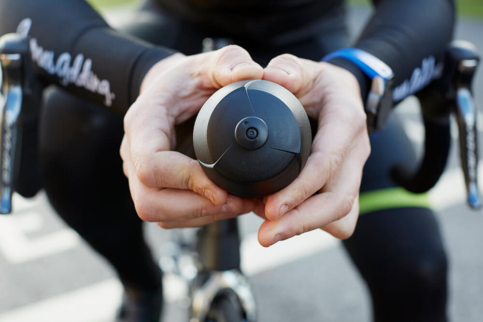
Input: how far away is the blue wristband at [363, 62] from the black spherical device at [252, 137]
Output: ~19.1 centimeters
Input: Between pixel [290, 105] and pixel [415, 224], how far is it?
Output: ~29.5 centimeters
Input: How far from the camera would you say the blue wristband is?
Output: ~58.0 centimeters
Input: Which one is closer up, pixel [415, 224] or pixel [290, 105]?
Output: pixel [290, 105]
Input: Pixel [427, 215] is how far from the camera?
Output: ~70.9 centimeters
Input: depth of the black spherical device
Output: ~42.4 centimeters
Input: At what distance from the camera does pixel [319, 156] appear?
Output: ~47.1 centimeters
